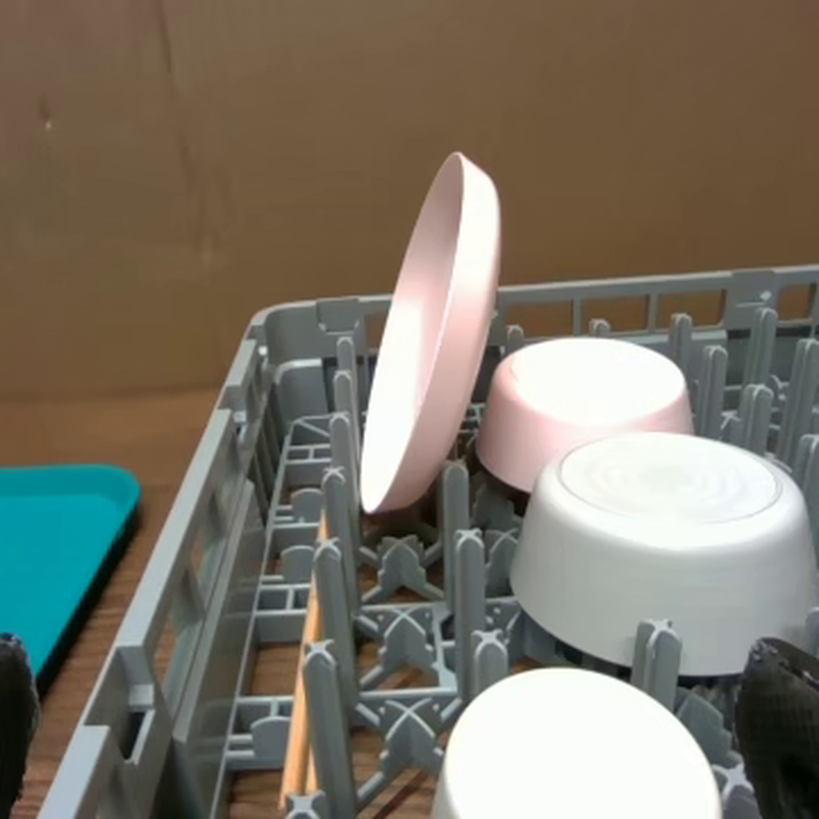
- The bowl seen at (665,533) is on the left or the right of the end effector?
= right
